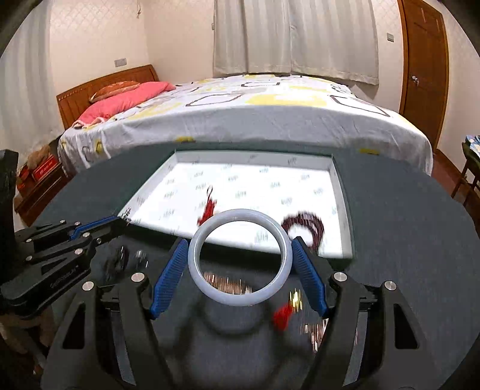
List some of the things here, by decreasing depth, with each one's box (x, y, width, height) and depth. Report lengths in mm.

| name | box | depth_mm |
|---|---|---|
| orange pillow | [89, 81, 51, 23] | 1017 |
| pink pillow | [72, 82, 104, 46] | 899 |
| bed | [58, 65, 375, 110] | 444 |
| white box | [118, 151, 234, 107] | 299 |
| red tassel | [197, 186, 20, 40] | 259 |
| brown bracelet | [281, 212, 43, 43] | 229 |
| red tassel | [273, 303, 21, 28] | 140 |

